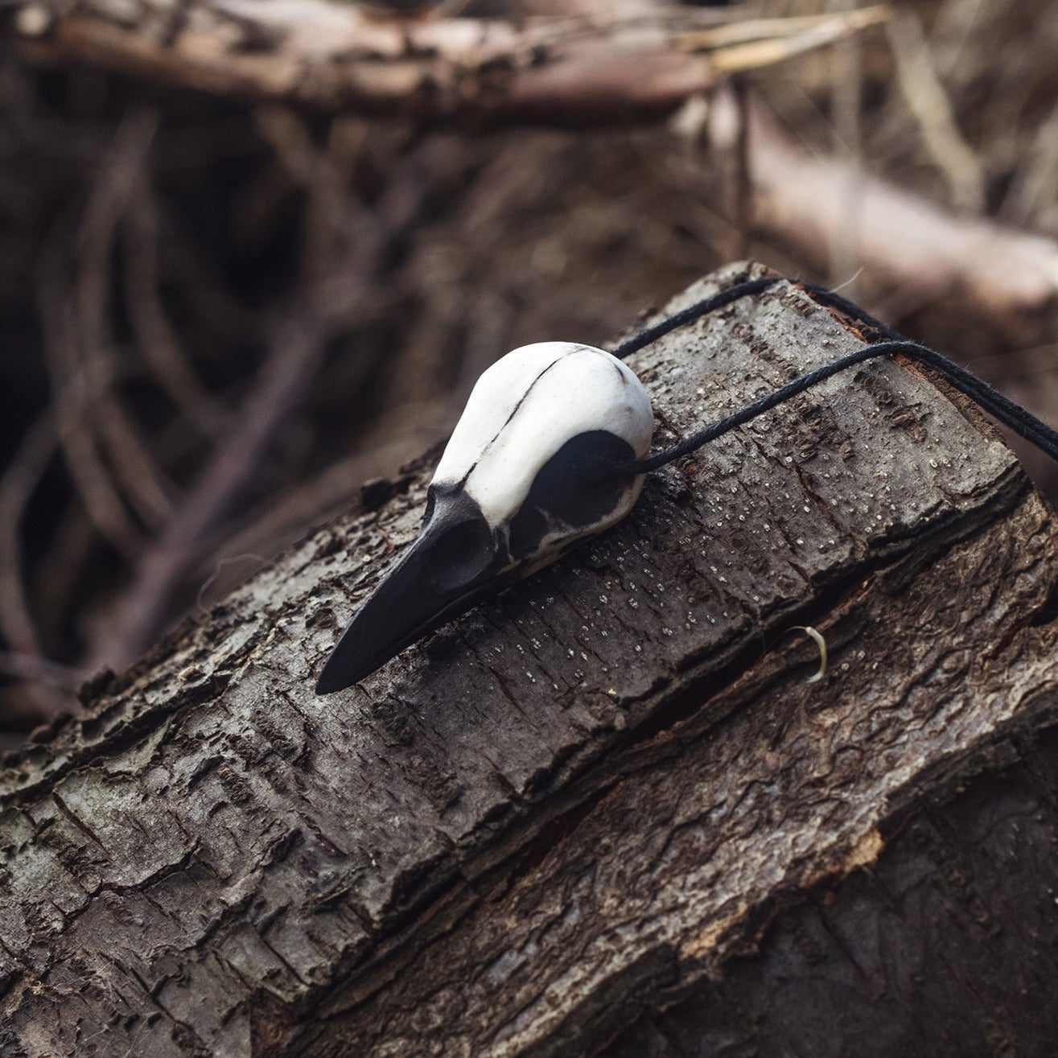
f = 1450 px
the black beak depth from viewpoint:
16.4 centimeters
camera range to the raven skull pendant:
16.4 centimeters
estimated depth of the spot at pixel (526, 814):
16.1 centimeters
the spot at pixel (626, 741) depth from viewpoint:
16.3 centimeters
the spot at pixel (606, 607) z-depth:
16.7 centimeters
camera range to the spot at pixel (481, 405):
17.0 centimeters
